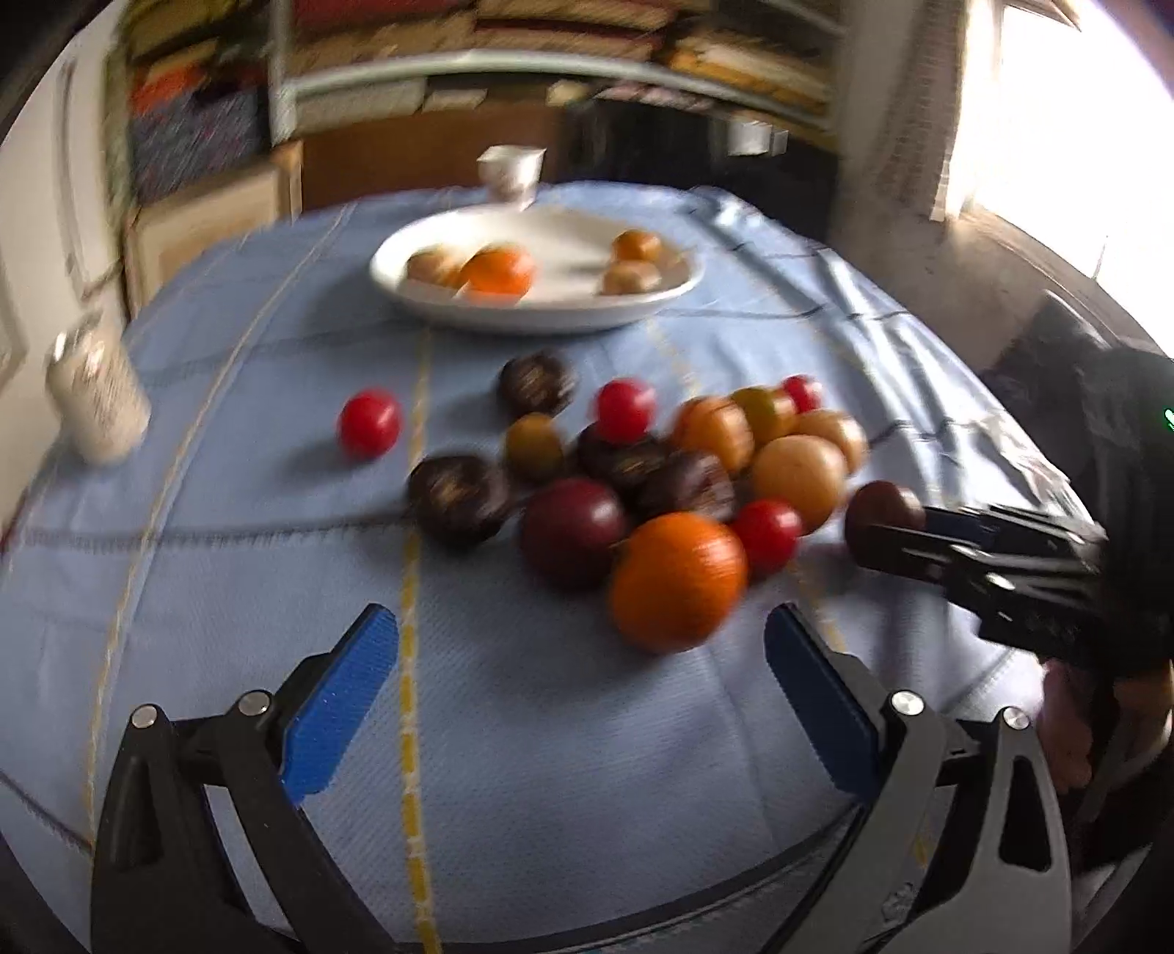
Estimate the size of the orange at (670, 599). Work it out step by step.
Physical size ≈ 4.6 cm
Edge pixels: (648, 651), (706, 515)
Size in pixels = √((706 − 648)² + (651 − 515)²) = 148 px
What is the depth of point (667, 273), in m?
0.344
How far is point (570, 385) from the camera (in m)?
0.225
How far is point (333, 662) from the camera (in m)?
0.079
